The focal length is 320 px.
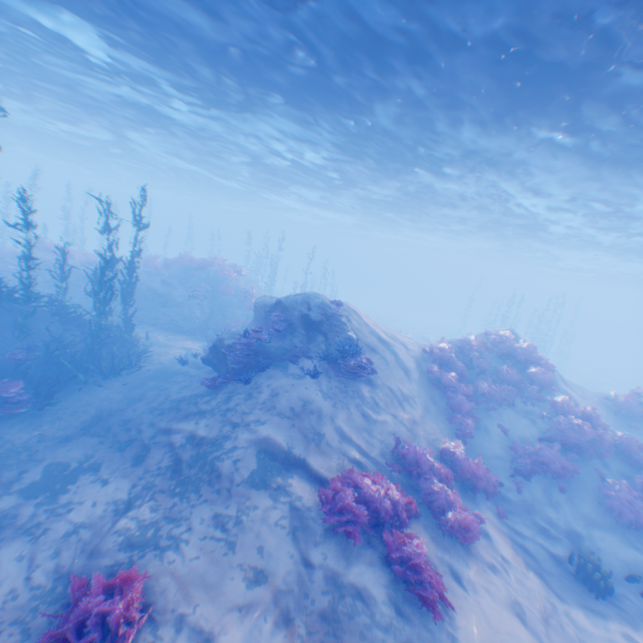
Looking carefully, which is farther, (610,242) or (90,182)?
(90,182)

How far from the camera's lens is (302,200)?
128 ft

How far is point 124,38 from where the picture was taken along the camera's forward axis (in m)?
12.4

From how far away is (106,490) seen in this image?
786cm

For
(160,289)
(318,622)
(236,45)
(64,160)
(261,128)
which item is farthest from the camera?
(64,160)

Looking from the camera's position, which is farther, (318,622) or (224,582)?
(224,582)

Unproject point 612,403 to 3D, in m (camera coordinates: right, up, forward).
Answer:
(14.50, -4.08, 16.03)

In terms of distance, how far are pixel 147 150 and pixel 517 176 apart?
102ft

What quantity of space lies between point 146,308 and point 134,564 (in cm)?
1739

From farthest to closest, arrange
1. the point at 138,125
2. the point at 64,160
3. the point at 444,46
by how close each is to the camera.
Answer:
the point at 64,160 → the point at 138,125 → the point at 444,46

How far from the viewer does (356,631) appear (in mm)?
5637

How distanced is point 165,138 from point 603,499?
32.8 meters

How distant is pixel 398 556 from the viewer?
266 inches

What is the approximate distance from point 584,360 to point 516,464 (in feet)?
162

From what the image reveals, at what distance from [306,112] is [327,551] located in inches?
668

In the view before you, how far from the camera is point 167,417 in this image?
32.8 feet

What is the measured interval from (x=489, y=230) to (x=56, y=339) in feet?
117

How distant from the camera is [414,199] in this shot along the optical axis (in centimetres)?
2705

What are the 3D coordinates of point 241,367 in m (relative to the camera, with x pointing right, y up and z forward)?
(-2.80, -1.60, 11.28)

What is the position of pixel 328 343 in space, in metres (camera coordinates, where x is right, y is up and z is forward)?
(0.25, -0.81, 12.12)

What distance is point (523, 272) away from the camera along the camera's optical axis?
68250mm

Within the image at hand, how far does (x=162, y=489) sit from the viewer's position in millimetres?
7766

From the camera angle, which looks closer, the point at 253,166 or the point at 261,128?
the point at 261,128
